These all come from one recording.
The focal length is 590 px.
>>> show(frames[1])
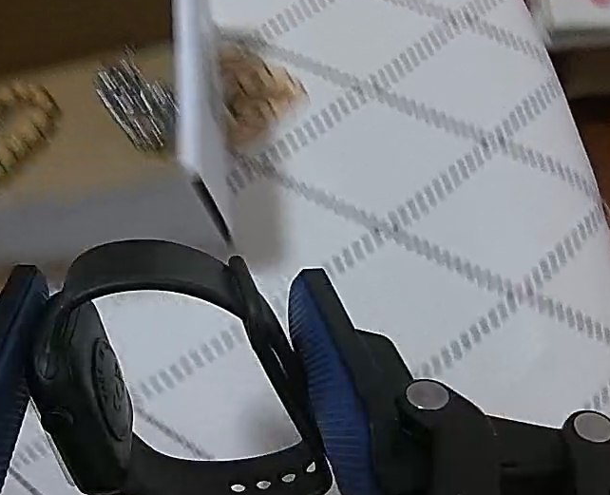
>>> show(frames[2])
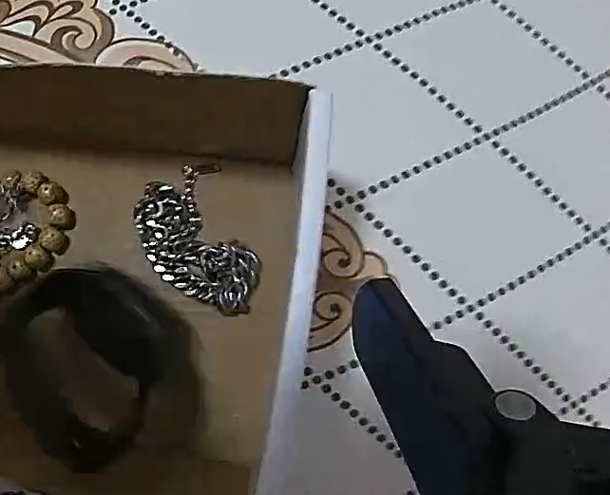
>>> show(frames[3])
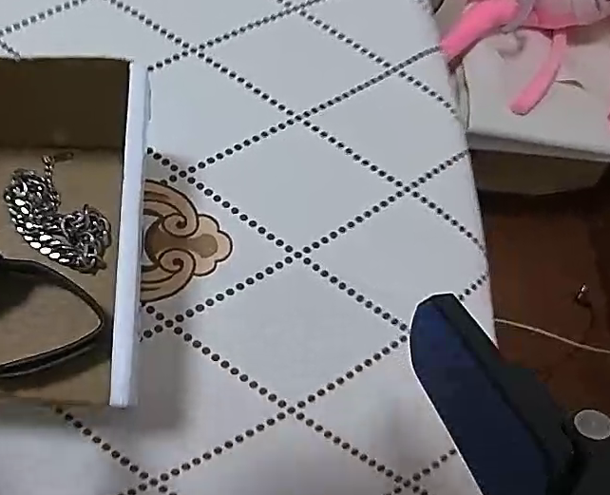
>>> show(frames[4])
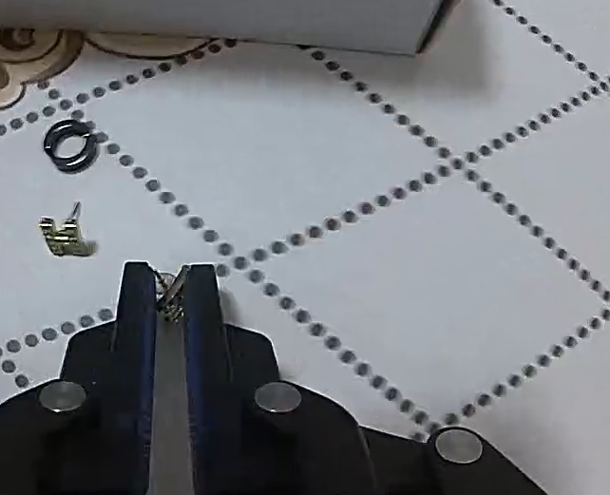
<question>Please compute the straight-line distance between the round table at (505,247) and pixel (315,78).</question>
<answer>3 in.</answer>
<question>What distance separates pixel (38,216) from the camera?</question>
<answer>5 in.</answer>
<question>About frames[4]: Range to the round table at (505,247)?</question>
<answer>6 in.</answer>
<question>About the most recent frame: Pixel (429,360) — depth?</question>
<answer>6 in.</answer>
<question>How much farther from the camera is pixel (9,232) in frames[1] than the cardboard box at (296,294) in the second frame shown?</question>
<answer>2 in.</answer>
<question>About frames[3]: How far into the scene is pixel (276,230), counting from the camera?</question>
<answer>10 in.</answer>
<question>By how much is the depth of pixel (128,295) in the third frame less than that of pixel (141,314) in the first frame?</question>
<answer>3 in.</answer>
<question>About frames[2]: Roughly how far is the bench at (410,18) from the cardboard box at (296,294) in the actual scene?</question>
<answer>6 in.</answer>
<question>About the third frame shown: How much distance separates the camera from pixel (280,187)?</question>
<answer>11 in.</answer>
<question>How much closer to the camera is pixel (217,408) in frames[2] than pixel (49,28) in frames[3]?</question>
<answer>2 in.</answer>
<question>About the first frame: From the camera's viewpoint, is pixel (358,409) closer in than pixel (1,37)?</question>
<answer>Yes.</answer>
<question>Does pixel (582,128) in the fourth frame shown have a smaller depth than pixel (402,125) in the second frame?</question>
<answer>Yes.</answer>
